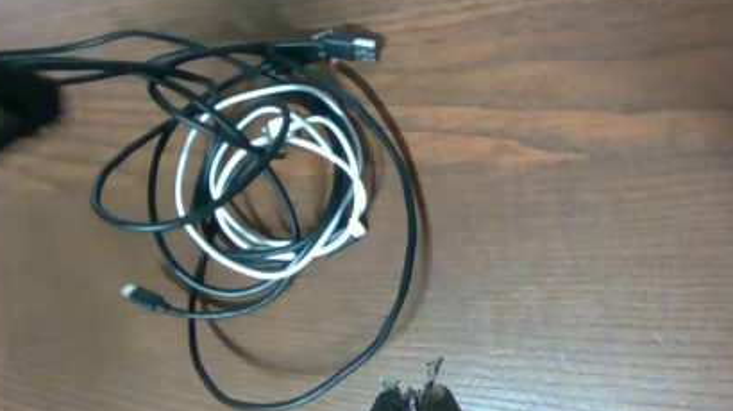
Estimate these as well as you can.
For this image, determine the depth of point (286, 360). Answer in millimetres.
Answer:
Roughly 326 millimetres from the viewpoint.
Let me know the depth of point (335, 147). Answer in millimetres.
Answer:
The depth is 324 millimetres.
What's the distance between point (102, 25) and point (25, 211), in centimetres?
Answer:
They're about 15.2 centimetres apart.
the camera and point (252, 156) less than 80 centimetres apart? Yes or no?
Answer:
yes
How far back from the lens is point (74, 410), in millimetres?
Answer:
The camera is 400 millimetres from point (74, 410).
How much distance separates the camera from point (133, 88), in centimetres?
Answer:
Roughly 41.8 centimetres.
